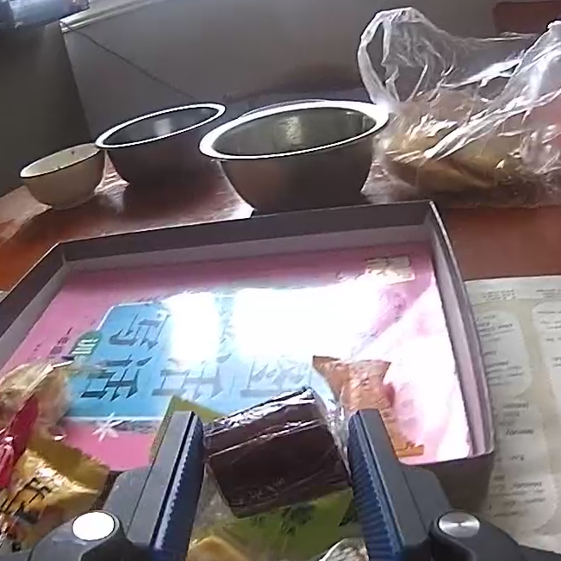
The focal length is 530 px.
width (the brown cake block) ... 1in.
camera range to the brown cake block ... 4in.
